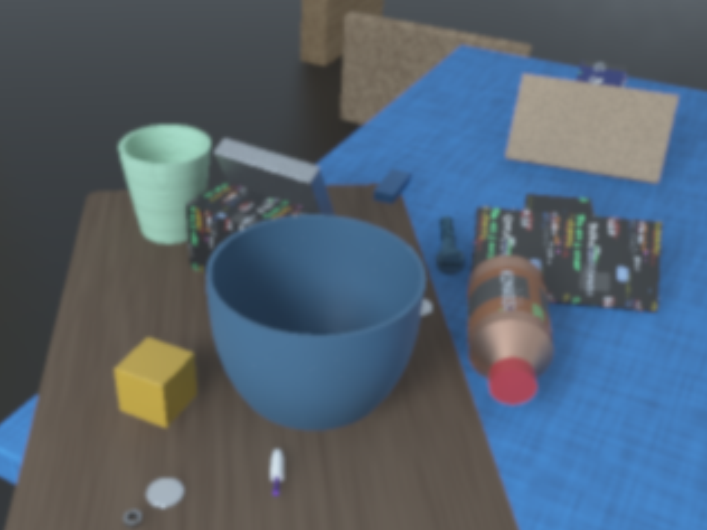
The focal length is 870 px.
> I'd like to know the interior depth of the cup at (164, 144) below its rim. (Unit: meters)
0.077
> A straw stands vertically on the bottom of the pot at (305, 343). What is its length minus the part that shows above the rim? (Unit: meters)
0.089
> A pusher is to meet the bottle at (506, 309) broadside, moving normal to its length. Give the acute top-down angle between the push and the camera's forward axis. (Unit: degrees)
84
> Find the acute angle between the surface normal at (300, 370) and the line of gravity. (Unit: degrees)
87
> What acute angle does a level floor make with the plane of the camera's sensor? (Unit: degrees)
56
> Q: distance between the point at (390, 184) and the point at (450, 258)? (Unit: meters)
0.144
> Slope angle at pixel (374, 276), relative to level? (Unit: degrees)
84
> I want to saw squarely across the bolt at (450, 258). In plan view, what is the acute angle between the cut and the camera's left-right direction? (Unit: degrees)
0
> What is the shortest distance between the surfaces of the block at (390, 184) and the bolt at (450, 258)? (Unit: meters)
0.060
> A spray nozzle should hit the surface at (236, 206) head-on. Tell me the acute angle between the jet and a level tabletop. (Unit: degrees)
89
